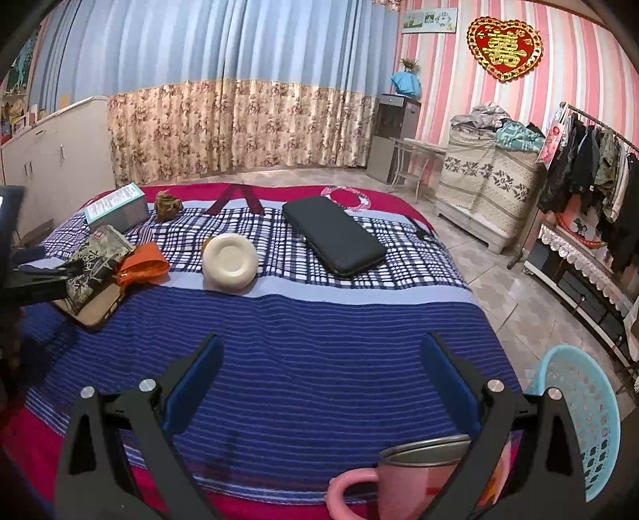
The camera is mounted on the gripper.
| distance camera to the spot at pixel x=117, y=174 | 1.532 metres |
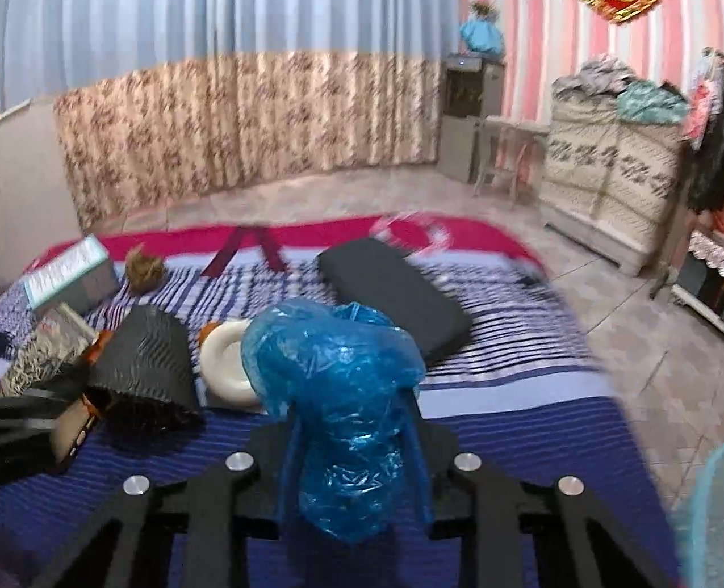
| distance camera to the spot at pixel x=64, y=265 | 0.279 metres |
